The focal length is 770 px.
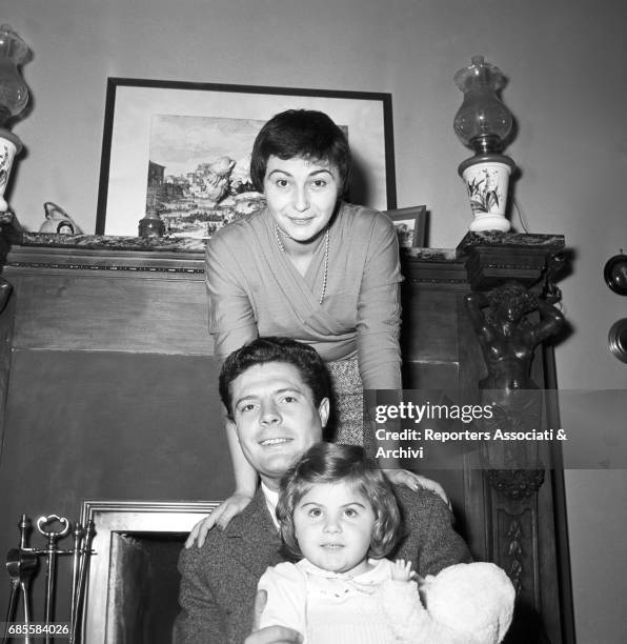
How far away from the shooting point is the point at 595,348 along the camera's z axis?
2779 mm

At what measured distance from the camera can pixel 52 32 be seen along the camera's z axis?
2.85 m

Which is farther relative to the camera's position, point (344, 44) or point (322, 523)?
point (344, 44)

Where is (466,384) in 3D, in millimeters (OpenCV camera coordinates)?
(497, 203, 2498)

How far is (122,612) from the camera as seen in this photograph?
2295 mm

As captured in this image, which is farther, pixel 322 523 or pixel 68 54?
pixel 68 54

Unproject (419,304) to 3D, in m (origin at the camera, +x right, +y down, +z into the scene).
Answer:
(0.35, -0.06, 2.56)

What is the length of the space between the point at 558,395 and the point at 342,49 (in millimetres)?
1520

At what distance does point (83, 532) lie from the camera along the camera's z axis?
2.23 metres

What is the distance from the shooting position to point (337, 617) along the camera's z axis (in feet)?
3.69

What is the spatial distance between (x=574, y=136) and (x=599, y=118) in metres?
0.14

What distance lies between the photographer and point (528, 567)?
2307 mm

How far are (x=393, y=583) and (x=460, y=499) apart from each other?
144 centimetres

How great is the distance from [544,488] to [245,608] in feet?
4.41

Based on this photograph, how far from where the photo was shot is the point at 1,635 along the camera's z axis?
7.02 ft

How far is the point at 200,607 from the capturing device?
143 cm

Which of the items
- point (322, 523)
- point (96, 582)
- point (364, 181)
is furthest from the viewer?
point (364, 181)

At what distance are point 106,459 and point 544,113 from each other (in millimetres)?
2075

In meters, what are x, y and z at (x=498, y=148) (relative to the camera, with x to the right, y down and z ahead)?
(0.64, -0.60, 2.66)

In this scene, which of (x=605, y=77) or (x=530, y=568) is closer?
(x=530, y=568)

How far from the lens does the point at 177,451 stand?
2.35m

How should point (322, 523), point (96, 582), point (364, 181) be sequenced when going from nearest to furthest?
point (322, 523) < point (96, 582) < point (364, 181)

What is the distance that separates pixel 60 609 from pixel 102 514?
28 cm
